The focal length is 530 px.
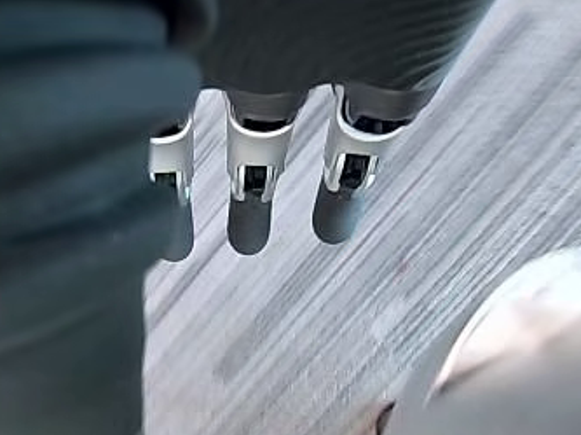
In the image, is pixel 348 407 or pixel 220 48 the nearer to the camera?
pixel 220 48

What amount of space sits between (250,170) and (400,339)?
0.447m

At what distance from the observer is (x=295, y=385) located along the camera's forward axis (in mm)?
578

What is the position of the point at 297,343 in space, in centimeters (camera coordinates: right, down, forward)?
(0.9, 14.3, 59.2)

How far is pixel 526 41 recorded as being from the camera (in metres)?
0.640

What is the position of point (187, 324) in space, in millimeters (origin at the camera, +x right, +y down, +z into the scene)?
(-127, 132, 633)

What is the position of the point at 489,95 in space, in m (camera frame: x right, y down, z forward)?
(0.209, -0.127, 0.630)

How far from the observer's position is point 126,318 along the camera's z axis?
6.2cm

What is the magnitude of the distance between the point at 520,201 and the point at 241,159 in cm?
49.1

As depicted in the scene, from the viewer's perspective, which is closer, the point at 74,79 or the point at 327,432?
the point at 74,79

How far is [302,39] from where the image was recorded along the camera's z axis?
8.2cm

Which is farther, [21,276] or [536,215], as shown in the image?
[536,215]

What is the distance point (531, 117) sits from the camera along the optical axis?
0.611m

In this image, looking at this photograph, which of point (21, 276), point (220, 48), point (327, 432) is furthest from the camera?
point (327, 432)

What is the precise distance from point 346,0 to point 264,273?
0.563 meters

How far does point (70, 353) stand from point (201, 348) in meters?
0.587

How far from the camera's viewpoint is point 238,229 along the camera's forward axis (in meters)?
0.188

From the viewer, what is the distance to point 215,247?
0.657 m

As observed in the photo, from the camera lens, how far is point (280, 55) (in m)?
0.086

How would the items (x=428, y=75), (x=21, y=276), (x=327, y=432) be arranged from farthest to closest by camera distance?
(x=327, y=432) → (x=428, y=75) → (x=21, y=276)

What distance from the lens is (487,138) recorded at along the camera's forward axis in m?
0.615

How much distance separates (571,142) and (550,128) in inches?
0.97

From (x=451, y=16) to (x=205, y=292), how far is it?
1.921 ft
